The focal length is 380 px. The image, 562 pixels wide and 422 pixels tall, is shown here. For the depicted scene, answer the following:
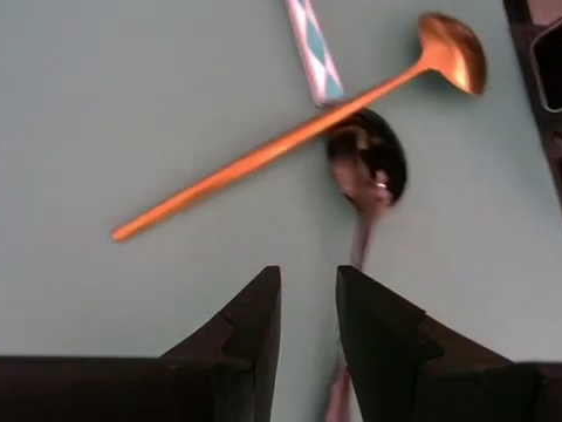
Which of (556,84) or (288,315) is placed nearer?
(288,315)

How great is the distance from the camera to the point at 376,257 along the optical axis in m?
0.164

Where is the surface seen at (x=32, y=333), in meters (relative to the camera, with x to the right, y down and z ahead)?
(-0.085, 0.042, 0.125)

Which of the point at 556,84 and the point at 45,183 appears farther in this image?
the point at 556,84

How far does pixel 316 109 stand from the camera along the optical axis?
0.171m

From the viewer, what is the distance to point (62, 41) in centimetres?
14.8

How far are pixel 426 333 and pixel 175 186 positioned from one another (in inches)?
4.30

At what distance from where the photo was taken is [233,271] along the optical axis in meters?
0.147

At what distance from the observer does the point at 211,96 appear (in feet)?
0.522

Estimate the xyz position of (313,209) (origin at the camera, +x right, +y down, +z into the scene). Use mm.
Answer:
(13, -1, 161)

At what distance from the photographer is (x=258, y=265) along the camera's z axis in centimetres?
15.0

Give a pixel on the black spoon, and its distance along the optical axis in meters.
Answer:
[369, 176], 0.164 meters

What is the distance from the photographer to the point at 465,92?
0.193m

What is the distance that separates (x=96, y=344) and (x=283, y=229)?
0.081 meters

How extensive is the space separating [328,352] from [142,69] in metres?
0.137

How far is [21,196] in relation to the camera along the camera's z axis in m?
0.133

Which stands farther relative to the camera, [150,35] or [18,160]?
[150,35]

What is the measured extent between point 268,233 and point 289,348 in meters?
0.045
